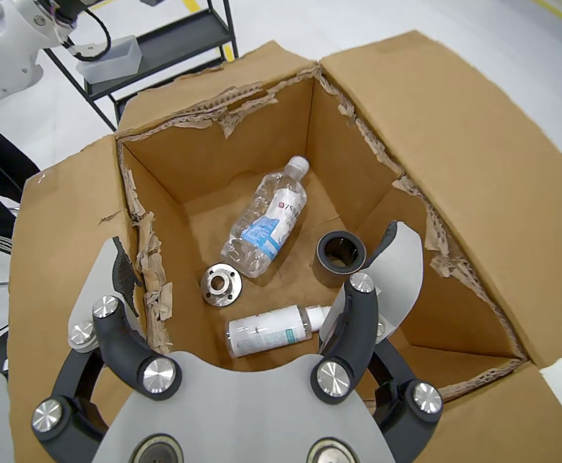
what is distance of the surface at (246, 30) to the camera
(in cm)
about 159.3 cm
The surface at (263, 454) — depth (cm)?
about 5.4 cm
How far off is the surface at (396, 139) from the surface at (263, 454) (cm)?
about 22.6 cm
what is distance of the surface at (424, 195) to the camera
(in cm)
about 19.3 cm
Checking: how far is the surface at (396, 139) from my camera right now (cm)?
about 20.9 cm
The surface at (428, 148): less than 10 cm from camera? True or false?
false
